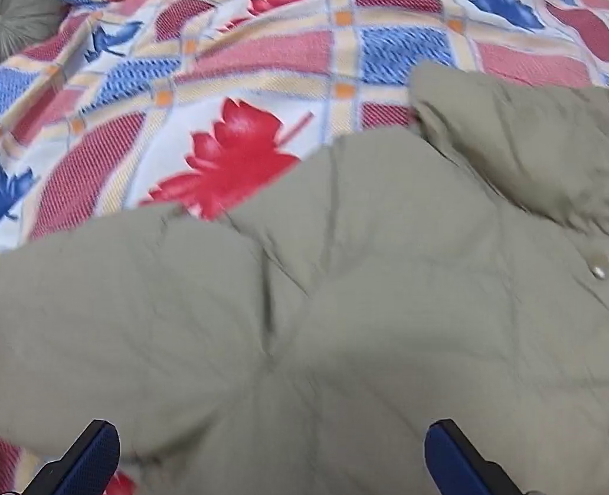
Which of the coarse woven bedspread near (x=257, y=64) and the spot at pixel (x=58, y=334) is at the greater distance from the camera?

The coarse woven bedspread near (x=257, y=64)

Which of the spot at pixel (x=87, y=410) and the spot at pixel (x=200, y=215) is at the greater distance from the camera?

The spot at pixel (x=200, y=215)

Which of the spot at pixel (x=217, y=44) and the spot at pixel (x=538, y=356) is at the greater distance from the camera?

The spot at pixel (x=217, y=44)

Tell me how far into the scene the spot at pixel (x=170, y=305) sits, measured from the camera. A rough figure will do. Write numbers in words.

Eighteen centimetres

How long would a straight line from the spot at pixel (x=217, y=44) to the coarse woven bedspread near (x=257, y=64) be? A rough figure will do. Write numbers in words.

Eight centimetres

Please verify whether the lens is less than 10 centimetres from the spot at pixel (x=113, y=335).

Nope

